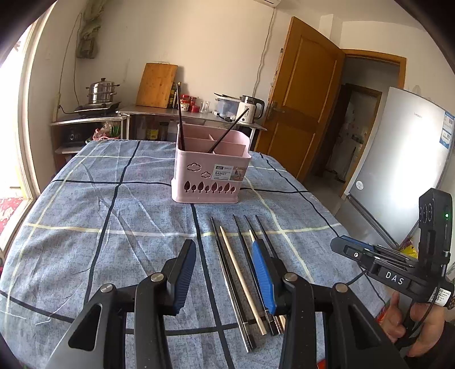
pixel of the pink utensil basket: (210, 173)
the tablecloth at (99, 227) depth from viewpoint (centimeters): 23.3
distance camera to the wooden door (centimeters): 136.5
